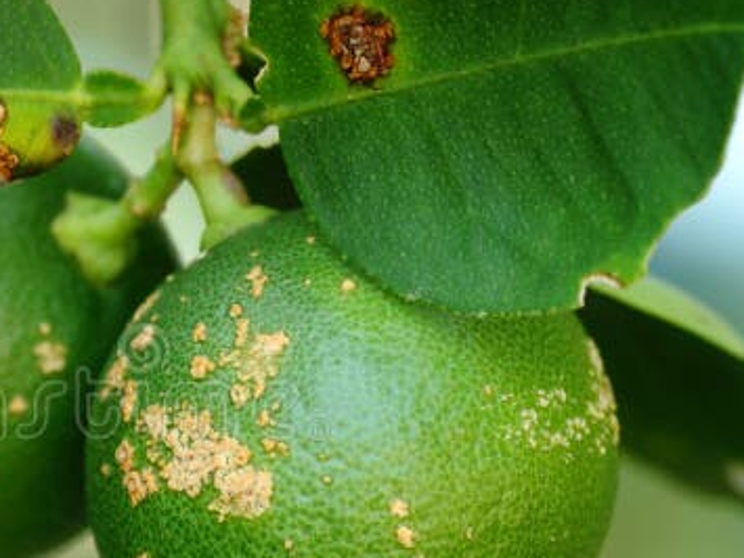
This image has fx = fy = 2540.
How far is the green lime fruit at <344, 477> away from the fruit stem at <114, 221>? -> About 39 millimetres
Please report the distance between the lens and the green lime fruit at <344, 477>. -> About 195 millimetres
